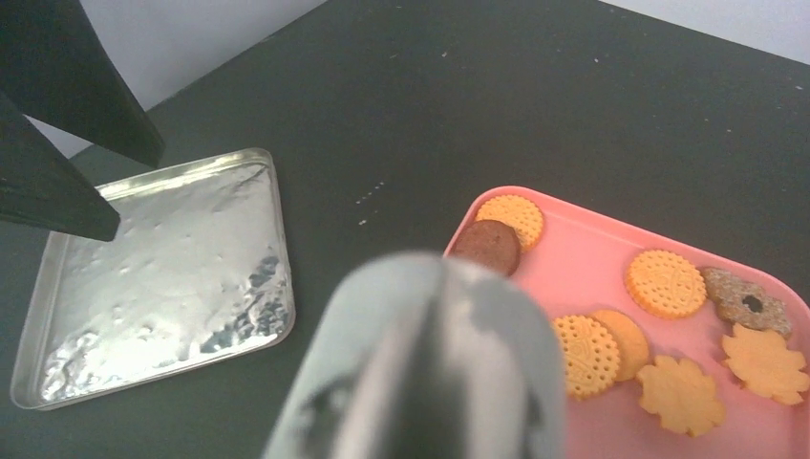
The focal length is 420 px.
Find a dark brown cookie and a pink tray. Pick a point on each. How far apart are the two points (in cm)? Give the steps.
Dark brown cookie: pixel (487, 243), depth ≈ 27.5 cm
Pink tray: pixel (569, 274), depth ≈ 28.4 cm
Offset across the image ≈ 6.2 cm
Depth offset = 28.4 − 27.5 = 0.9 cm
Distance = √(offset across the image² + depth offset²) = √(6.2² + 0.9²) = 6.3 cm
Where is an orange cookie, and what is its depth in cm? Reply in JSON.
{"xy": [665, 282], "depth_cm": 26.4}
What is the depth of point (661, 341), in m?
0.253
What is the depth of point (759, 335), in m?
0.238
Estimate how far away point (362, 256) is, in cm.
30.8
